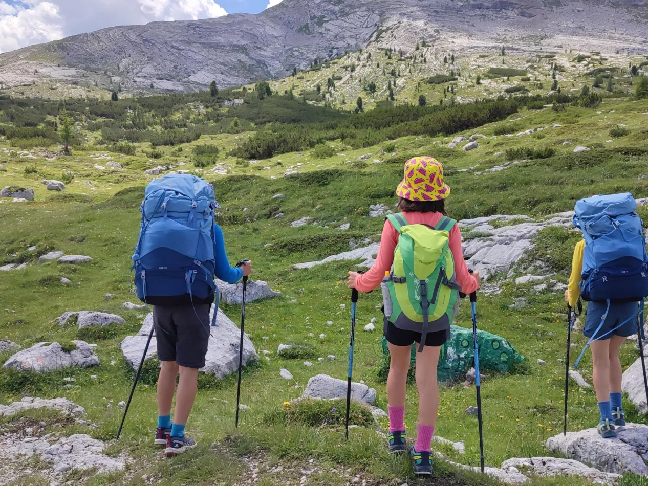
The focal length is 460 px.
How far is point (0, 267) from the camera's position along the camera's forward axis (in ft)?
80.3

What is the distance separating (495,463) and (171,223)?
17.6 ft

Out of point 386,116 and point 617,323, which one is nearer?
point 617,323

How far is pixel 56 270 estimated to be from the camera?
22.5 m

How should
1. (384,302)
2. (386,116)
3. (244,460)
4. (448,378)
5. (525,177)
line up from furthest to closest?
(386,116) > (525,177) > (448,378) > (244,460) > (384,302)

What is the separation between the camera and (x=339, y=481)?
4.94 metres

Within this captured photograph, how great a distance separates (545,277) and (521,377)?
6009 millimetres

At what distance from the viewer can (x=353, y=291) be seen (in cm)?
588

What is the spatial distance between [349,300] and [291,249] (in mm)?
7617

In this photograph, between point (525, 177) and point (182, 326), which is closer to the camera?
point (182, 326)

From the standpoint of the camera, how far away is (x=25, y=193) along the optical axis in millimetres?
44469

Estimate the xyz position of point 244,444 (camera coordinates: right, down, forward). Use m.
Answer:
(-0.98, 2.55, 5.94)

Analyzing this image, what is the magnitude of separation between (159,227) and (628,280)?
6.00 metres

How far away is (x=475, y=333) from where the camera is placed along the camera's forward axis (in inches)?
210

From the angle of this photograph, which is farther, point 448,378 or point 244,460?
point 448,378

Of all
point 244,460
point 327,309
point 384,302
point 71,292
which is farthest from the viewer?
point 71,292

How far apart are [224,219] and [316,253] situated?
10.6m

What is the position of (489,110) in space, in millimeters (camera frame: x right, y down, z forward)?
(17208, -13732, 47082)

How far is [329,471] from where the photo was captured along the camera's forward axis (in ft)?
16.8

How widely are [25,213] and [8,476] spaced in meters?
35.2

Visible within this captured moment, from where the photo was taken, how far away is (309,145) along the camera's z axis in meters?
57.0

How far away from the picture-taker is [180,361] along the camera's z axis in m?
5.76

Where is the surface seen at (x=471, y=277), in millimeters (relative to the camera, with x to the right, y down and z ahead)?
(1594, 367, 4895)
